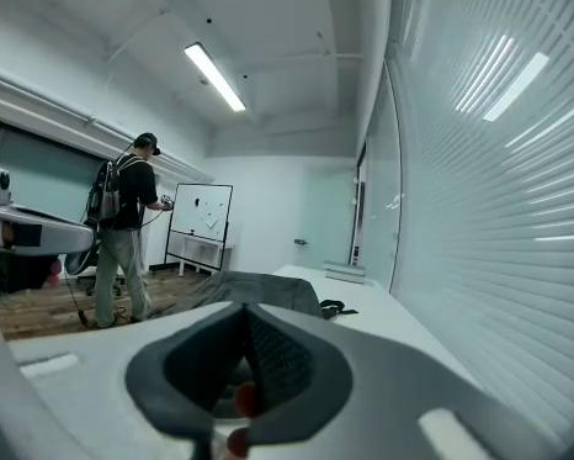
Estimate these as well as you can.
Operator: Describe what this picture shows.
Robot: A wide-angle view over a gripper shows a white room where a person in a black cap and T-shirt stands on the left near a whiteboard, with a dark grey cloth on a white table.
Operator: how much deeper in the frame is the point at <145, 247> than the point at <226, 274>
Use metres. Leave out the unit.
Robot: 2.34
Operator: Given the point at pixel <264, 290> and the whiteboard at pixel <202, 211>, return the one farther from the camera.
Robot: whiteboard
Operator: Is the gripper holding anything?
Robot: No, nothing can be seen held in the gripper.
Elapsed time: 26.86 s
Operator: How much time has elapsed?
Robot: The elapsed time is 26.86 s.
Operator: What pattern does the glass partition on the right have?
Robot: horizontal stripes
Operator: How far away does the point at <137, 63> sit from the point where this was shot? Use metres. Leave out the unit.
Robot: 1.66
